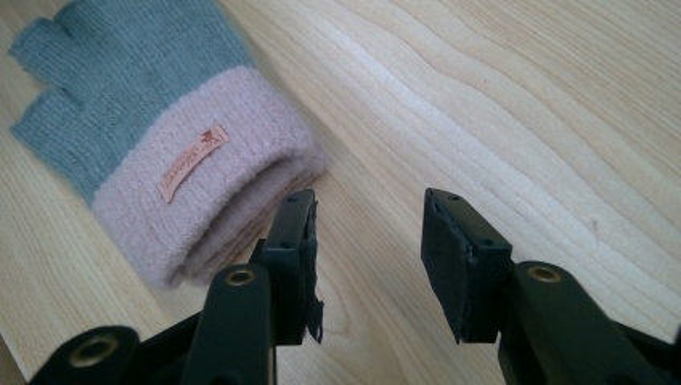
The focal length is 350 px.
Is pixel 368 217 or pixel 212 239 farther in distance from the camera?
pixel 368 217

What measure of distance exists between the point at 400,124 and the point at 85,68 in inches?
5.92

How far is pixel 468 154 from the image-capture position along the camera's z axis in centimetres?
15.3

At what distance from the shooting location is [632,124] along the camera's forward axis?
150 millimetres

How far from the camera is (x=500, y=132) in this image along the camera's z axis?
154 millimetres

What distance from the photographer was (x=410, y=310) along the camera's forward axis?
0.464ft

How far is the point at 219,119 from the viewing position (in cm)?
12.6

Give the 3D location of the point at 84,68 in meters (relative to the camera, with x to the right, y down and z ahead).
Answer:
(-0.121, -0.059, 0.164)

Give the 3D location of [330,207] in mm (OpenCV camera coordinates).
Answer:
(-4, 6, 153)

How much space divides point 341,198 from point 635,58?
5.80 inches

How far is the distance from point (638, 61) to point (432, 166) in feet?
0.345

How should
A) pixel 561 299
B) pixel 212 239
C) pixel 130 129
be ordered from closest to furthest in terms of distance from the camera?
pixel 561 299
pixel 212 239
pixel 130 129

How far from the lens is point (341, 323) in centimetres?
14.2

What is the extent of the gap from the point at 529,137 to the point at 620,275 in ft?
0.216

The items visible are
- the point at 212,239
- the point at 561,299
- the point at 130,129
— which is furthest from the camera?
the point at 130,129

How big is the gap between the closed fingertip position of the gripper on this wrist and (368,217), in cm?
3.9

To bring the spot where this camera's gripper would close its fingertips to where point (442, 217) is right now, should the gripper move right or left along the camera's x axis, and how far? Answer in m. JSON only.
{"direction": "right", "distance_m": 0.017}

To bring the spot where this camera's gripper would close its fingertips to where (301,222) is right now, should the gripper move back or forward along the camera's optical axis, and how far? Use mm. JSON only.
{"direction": "back", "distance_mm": 28}

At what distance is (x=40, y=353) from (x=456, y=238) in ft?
0.596

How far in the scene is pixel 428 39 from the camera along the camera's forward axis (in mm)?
167

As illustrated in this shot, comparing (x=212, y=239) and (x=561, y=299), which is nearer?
(x=561, y=299)

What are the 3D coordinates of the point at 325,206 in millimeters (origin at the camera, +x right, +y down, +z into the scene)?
(-6, 6, 153)

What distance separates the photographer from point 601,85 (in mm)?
155

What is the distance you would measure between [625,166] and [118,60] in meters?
0.231

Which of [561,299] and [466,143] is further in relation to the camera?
[466,143]

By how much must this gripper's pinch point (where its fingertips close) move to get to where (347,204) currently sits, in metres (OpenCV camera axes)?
(-0.005, -0.003, 0.041)

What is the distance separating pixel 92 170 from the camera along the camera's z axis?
15.0cm
